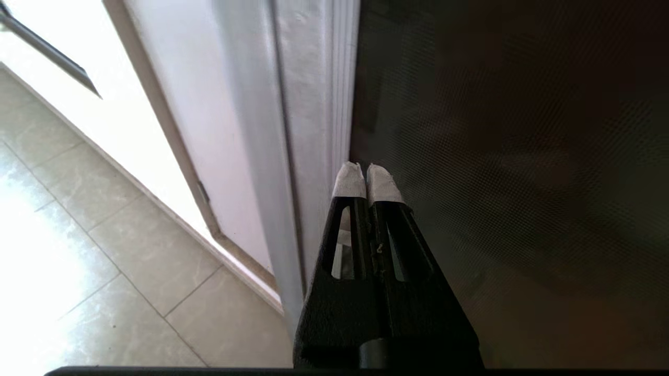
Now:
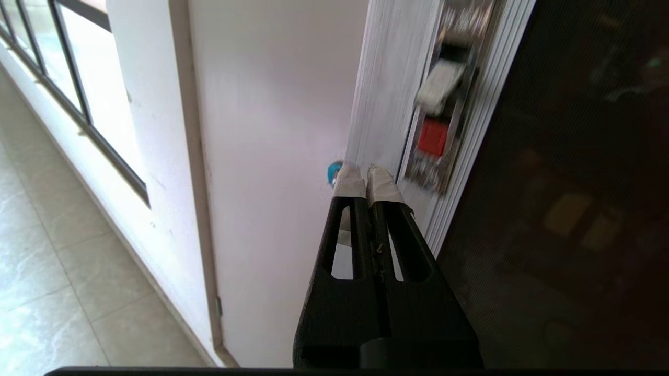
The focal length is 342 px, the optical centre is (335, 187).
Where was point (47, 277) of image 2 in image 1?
[29, 195]
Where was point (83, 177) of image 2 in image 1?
[33, 88]
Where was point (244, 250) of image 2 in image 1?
[205, 114]
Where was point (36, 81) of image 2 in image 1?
out of view
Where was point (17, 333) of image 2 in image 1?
[17, 250]
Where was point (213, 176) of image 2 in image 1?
[141, 22]
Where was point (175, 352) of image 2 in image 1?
[178, 246]
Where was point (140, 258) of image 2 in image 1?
[119, 163]
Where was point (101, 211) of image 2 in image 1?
[66, 122]
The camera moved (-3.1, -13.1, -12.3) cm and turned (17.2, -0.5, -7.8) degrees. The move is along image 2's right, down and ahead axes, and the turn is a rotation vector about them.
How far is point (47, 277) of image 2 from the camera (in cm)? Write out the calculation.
In image 1: (29, 195)
Lens distortion: small
With the camera's turn undone = (29, 195) rotated by (-17.2, 0.5, 7.8) degrees = (19, 257)
Shift in x = 19 − 47 = -28 px
Pixels from centre = 19 − 335 = -316 px
Depth = (focal length × move right − pixels from centre × move ahead) ÷ shift = (342 × (-3.1) − (-316) × (-12.3)) ÷ (-28) = (-1060.2 − 3886.8) ÷ (-28) = -4947 ÷ (-28) = 176.7 cm
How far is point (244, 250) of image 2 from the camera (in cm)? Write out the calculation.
In image 1: (205, 114)
Lens distortion: small
With the camera's turn undone = (205, 114) rotated by (-17.2, 0.5, 7.8) degrees = (216, 201)
Shift in y = 201 − 250 = -49 px
Pixels from centre = 201 − 187 = 14 px
Depth = (focal length × move down − pixels from centre × move ahead) ÷ shift = (342 × (-13.1) − 14 × (-12.3)) ÷ (-49) = (-4480.2 − (-172.2)) ÷ (-49) = -4308 ÷ (-49) = 87.9 cm
